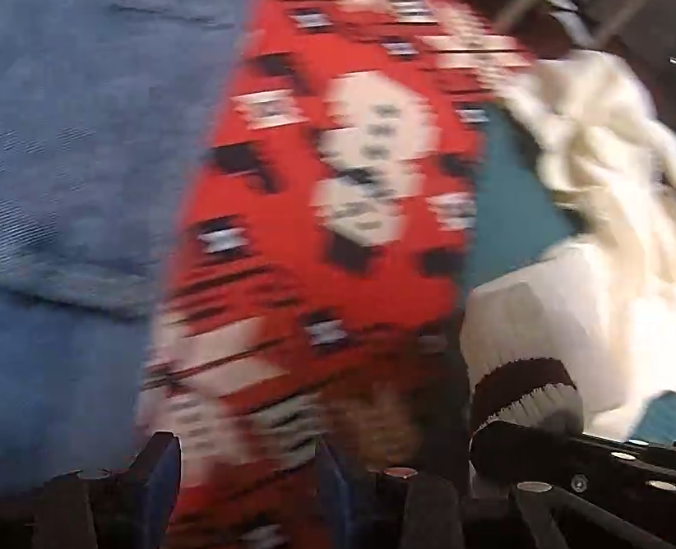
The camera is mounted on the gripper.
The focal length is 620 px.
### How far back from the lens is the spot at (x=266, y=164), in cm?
About 31.9cm.

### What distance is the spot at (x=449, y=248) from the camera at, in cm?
About 35.8cm.

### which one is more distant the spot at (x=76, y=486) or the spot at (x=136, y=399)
The spot at (x=136, y=399).

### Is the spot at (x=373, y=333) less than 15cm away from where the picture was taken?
No.

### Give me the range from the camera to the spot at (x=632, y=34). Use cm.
About 156.8cm.

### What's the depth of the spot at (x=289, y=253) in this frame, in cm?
About 30.6cm.

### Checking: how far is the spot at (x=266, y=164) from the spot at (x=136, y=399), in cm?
About 14.7cm.

